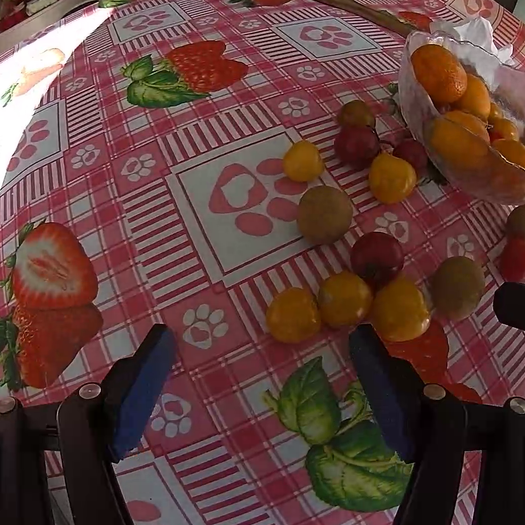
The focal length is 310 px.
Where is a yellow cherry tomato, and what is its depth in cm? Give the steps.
Pixel: (291, 318)
Edge pixels: (267, 326), (316, 305)
Size in pixels = √((316 − 267)² + (326 − 305)²) = 53 px
Physical size ≈ 2.0 cm
Depth = focal length × physical size ÷ size in pixels = 310 × 2.0 ÷ 53 = 11.7 cm
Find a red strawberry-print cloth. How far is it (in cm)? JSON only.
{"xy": [167, 183], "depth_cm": 15.2}
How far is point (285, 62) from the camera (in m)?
0.196
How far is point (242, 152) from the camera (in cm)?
16.0
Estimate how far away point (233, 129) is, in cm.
16.7
